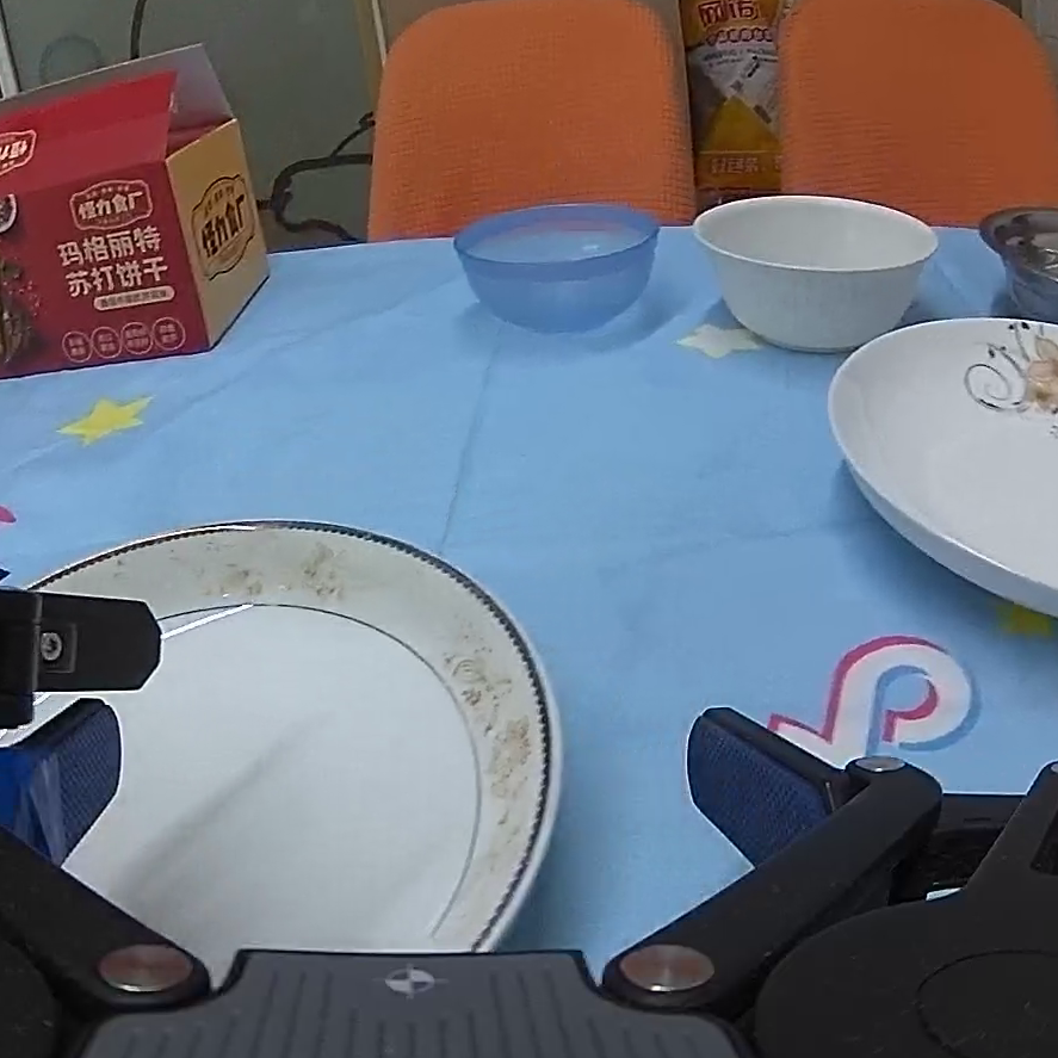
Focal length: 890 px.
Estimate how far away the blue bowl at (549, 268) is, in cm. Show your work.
True span ≈ 8.6 cm
Edge pixels: (464, 268), (650, 268)
Span in the image = 650 − 464 = 186 px
Distance from the camera = focal length × true span / span in the image = 890 × 8.6 / 186 = 41.2 cm
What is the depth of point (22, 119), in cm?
44.5
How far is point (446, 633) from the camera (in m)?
0.218
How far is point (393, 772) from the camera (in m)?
0.200
